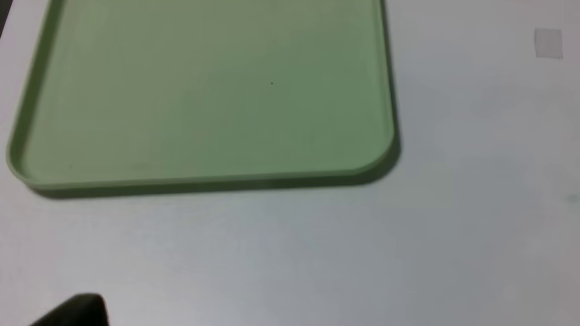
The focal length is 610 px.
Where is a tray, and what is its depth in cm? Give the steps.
Location: (202, 57)
Opposite edges: (32, 66), (388, 66)
Apparent size = 388 - 32 = 356 px
Physical size ≈ 27.6 cm
Distance = focal length * physical size / apparent size = 610 * 27.6 / 356 = 47.3 cm
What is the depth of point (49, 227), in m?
0.41
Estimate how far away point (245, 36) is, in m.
0.49
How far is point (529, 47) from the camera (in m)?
0.47
